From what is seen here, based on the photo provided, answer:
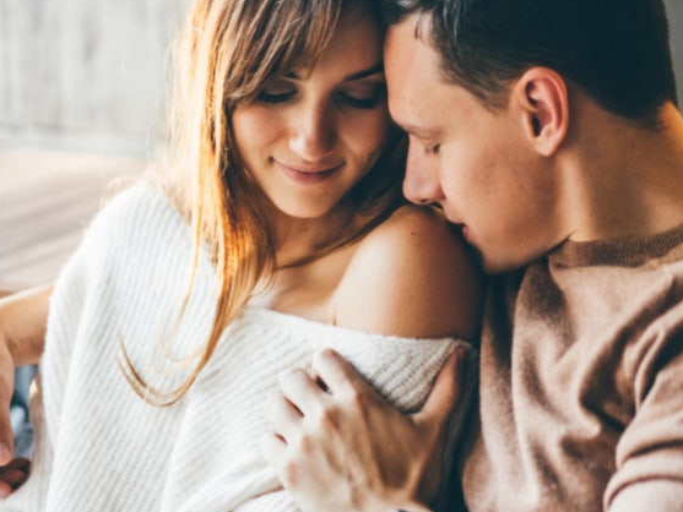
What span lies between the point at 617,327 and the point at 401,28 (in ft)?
1.01

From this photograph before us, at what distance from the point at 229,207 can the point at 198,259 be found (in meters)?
0.06

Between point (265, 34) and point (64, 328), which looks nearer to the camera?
point (265, 34)

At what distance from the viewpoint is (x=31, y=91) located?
9.92ft

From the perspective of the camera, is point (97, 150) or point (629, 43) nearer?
point (629, 43)

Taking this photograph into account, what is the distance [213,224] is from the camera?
1.30m

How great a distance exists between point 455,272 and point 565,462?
9.0 inches

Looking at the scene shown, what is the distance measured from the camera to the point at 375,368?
3.85 feet

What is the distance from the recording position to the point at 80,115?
299 centimetres

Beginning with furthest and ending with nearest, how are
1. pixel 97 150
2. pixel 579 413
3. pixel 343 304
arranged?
pixel 97 150 > pixel 343 304 > pixel 579 413

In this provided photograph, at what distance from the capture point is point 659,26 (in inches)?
42.3

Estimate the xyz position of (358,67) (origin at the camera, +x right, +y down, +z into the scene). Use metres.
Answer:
(0.01, -0.16, 1.17)

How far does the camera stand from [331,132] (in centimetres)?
120

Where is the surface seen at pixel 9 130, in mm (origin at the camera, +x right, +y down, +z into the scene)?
(-761, -288, 3053)

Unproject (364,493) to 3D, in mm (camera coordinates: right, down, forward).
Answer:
(18, 193, 1116)

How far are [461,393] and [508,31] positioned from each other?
31 cm

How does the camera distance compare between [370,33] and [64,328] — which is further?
[64,328]

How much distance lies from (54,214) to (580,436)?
5.16 ft

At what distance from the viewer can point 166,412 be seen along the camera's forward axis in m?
1.32

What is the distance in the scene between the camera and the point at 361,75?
118 centimetres

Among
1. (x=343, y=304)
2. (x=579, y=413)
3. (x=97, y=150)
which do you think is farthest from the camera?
(x=97, y=150)

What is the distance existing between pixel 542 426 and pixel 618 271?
132 millimetres

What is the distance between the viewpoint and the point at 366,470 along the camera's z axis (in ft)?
3.66
